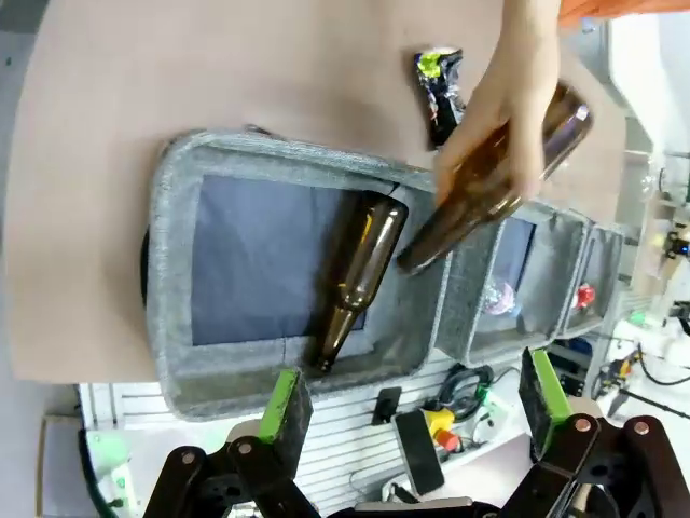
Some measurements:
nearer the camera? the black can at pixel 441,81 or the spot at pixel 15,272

Should be the spot at pixel 15,272.

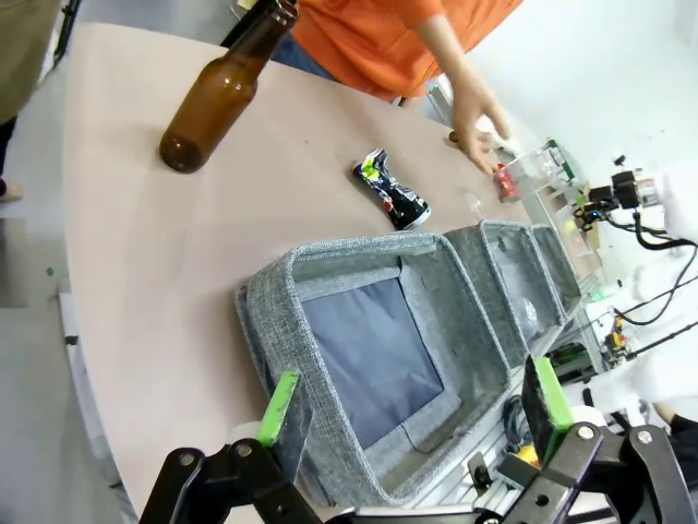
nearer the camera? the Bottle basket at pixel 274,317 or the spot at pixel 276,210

Should be the Bottle basket at pixel 274,317.

